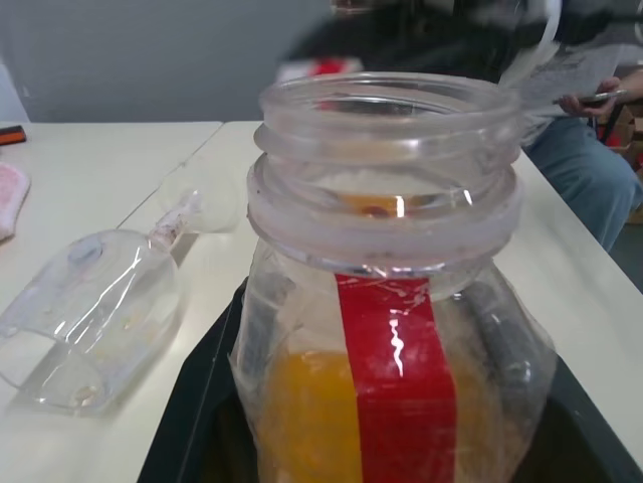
Behind the surface at x=18, y=360, at a greater camera distance, sits the surface at x=8, y=217, by 0.14 m.
In camera coordinates, the surface at x=203, y=377 has a depth of 0.06 m.
The range from the camera to the surface at x=197, y=227 is 0.34 m.
The surface at x=136, y=336 has a depth from the camera of 0.22 m.
The surface at x=203, y=377 and the surface at x=8, y=217 sit about 0.41 m from each other.
In camera coordinates, the surface at x=632, y=299 has a depth of 0.25 m.
A straight line from the surface at x=632, y=299 to the surface at x=18, y=360 would be 0.38 m long.
